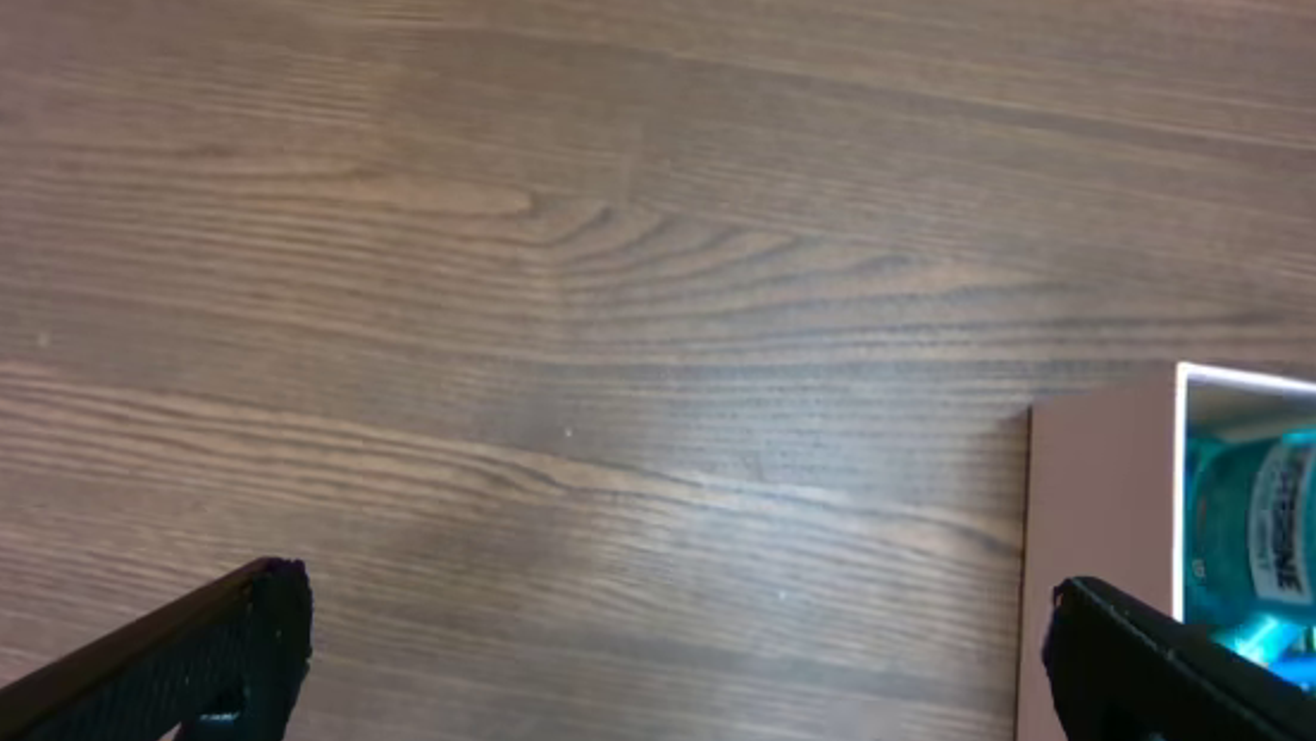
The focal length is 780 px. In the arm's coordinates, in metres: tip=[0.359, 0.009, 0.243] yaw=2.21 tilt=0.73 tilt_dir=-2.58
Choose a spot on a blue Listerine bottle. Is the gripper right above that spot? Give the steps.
Blue Listerine bottle: at (1310, 506)
Spot straight below the gripper: (633, 562)
Error right in the picture: about 0.219 m
Error up in the picture: about 0.020 m
Picture right, in the arm's axes = (cos(yaw), sin(yaw)) = (cos(2.21), sin(2.21)) = (-0.597, 0.803)
Picture up, in the arm's axes = (-sin(yaw), cos(yaw)) = (-0.803, -0.597)
Move = error right * picture right + error up * picture up = 0.219 * (-0.597, 0.803) + 0.020 * (-0.803, -0.597) = (-0.147, 0.164) m
Goal = tip + move = (0.359, 0.009) + (-0.147, 0.164) = (0.212, 0.173) m
Distance to move = sqrt((-0.147)^2 + 0.164^2) = 0.220 m
Lined up (within 0.02 m)? 0.220 >= 0.02, so no
